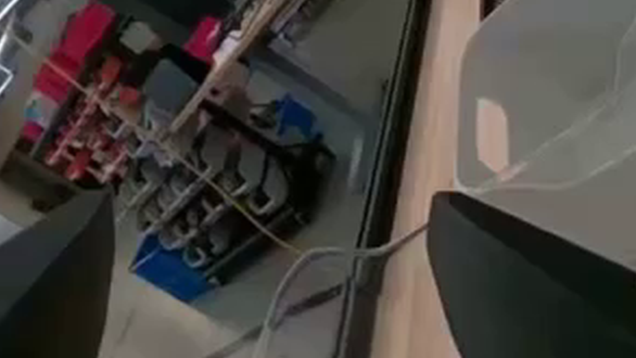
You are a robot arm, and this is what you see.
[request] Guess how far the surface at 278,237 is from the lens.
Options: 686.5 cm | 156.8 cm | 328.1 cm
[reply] 328.1 cm
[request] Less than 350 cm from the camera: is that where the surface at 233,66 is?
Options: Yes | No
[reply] Yes
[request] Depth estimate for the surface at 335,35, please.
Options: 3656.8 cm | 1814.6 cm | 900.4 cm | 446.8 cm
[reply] 446.8 cm
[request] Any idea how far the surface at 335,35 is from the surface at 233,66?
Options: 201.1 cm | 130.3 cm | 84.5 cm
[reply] 201.1 cm
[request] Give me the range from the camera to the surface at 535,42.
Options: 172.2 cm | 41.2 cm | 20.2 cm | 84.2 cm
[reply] 41.2 cm
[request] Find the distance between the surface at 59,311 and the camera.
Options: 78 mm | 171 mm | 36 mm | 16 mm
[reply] 78 mm
